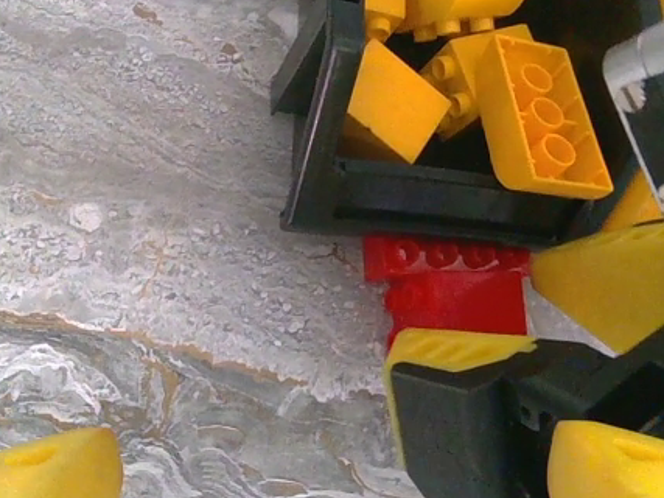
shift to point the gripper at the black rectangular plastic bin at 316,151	left 0.005 meters, up 0.014 meters
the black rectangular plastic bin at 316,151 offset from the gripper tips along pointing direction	0.105 meters
